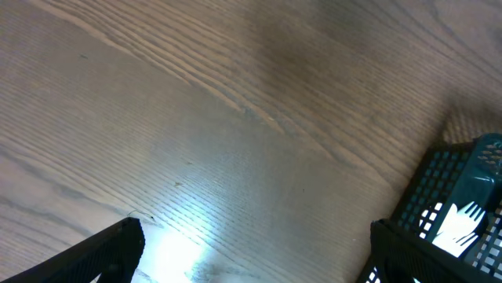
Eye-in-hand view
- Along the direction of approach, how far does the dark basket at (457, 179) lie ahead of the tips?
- About 5.8 in.
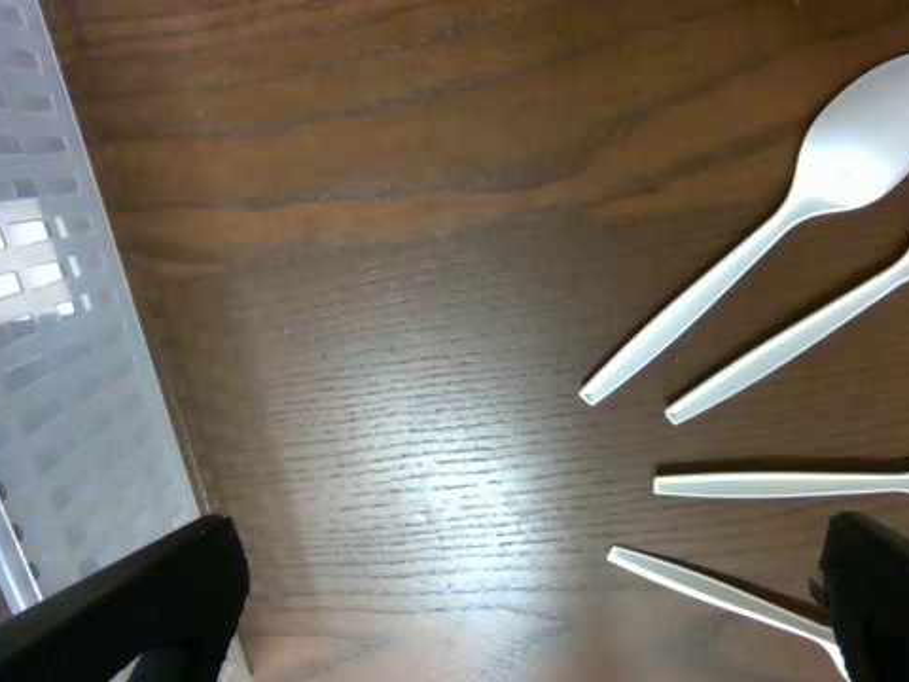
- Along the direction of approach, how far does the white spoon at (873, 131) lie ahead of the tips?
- About 5.6 in.
